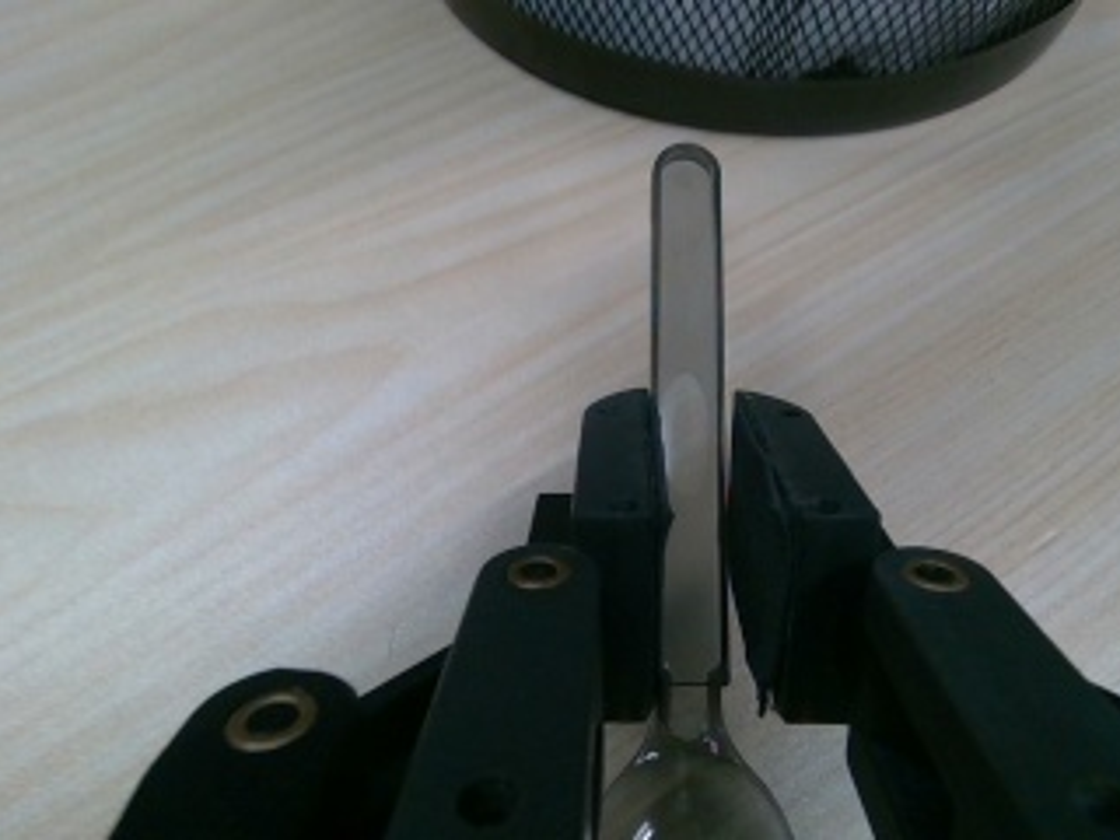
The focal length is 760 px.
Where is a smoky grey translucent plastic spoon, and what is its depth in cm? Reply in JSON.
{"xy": [684, 351], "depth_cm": 9.3}
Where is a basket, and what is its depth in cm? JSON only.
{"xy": [761, 92], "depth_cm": 16.7}
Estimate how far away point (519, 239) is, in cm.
15.9
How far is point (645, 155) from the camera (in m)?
0.173
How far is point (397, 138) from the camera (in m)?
0.173
